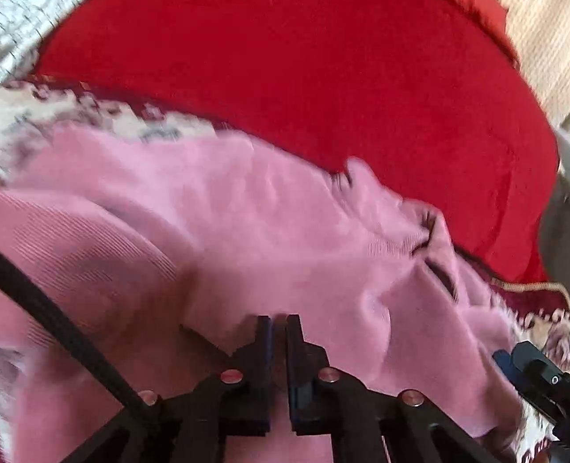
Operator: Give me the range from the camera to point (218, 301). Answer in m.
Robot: I'd estimate 0.128 m.
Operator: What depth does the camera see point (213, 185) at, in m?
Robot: 0.197 m, roughly.
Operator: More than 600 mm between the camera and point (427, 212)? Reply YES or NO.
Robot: NO
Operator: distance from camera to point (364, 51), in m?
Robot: 0.377 m or so.
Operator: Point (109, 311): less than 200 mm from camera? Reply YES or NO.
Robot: YES
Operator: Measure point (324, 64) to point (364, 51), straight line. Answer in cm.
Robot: It's about 8.3 cm.
